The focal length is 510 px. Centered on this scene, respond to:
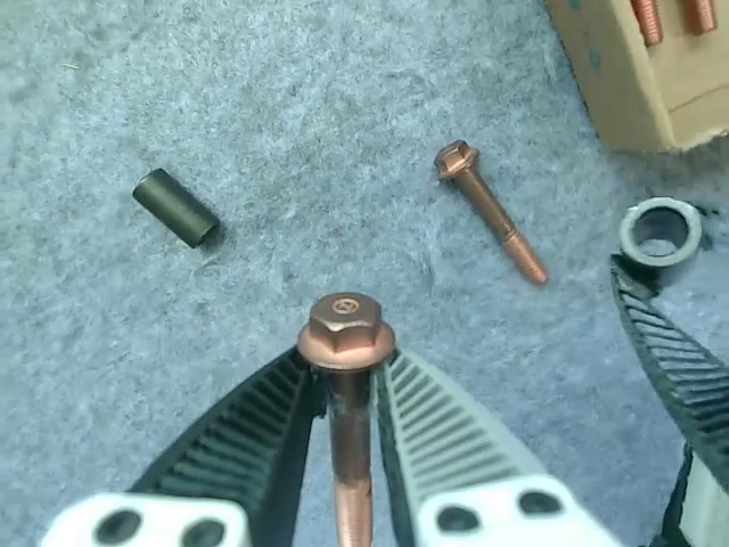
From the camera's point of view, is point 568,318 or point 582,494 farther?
point 582,494

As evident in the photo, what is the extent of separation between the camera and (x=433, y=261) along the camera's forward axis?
0.772 feet

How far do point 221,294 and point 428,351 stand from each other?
0.10 metres

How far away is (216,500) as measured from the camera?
7.8 cm

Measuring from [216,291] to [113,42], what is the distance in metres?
0.12

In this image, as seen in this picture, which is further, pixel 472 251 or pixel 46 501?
pixel 46 501

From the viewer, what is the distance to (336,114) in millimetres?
222

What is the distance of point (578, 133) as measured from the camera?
0.22 metres

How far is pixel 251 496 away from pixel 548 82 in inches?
7.87

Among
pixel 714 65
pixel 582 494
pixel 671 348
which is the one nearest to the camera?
pixel 671 348

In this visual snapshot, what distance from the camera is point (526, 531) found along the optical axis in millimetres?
70

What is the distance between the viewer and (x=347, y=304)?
0.11 meters

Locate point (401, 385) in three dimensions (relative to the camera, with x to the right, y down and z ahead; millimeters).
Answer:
(8, 23, 106)

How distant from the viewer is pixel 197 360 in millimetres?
251

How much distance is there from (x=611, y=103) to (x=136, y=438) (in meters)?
0.27

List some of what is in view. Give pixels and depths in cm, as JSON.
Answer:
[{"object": "copper bolt", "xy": [347, 333], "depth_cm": 10.6}]

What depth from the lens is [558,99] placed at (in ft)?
0.71

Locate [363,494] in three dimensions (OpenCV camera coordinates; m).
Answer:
(0.000, 0.054, 0.126)
